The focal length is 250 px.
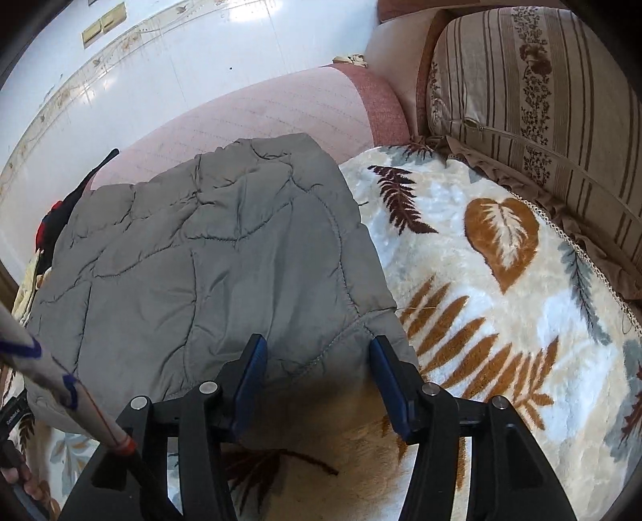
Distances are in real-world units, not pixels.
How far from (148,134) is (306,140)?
1.432ft

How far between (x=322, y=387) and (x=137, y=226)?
200mm

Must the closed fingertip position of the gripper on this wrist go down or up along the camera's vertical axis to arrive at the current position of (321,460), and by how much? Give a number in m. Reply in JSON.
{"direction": "down", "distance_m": 0.081}

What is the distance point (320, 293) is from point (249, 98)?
0.450 metres

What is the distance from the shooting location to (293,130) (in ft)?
1.262

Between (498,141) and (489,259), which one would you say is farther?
(498,141)

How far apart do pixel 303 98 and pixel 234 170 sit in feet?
0.938

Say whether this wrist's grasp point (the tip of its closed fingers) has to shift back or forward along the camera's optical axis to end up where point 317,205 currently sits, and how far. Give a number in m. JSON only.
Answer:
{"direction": "forward", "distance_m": 0.035}

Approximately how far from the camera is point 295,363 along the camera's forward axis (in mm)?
114

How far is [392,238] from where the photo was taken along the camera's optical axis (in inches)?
8.93

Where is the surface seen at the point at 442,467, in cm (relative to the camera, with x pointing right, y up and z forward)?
(3.1, -4.7, 4.1)

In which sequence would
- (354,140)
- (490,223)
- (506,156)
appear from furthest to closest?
1. (354,140)
2. (506,156)
3. (490,223)

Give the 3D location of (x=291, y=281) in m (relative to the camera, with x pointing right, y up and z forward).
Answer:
(-0.014, -0.002, 0.135)

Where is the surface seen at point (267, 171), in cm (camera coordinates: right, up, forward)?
(-4.2, 8.9, 19.1)

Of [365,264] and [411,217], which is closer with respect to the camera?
[365,264]

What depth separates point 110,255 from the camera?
15.0 cm

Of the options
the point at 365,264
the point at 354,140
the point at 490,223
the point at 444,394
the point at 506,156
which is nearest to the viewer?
the point at 444,394

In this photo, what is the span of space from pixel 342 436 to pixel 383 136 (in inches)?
19.24

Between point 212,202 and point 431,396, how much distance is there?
0.632ft

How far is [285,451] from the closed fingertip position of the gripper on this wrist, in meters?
0.084

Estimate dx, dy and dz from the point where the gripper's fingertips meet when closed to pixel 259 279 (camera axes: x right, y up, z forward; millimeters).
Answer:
(-34, 35, 8)

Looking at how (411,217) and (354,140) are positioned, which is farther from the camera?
(354,140)

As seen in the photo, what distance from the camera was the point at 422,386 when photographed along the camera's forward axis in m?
0.074

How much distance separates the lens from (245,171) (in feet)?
0.679

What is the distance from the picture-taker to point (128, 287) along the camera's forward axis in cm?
13.5

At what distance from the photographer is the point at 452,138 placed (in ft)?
1.101

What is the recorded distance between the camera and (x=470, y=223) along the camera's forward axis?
0.752 feet
